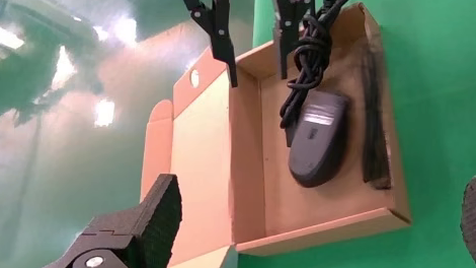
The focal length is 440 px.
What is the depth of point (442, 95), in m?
0.434
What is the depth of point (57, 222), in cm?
200.2
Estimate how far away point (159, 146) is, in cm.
63.6
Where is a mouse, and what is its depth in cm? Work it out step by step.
Position in the image: (319, 145)
Edges: (310, 187), (329, 92)
Size in the image = √((329 - 310)² + (187 - 92)²) = 97 px
Actual size ≈ 10.1 cm
Distance from the camera = focal length × actual size / size in the image = 440 × 10.1 / 97 = 45.8 cm
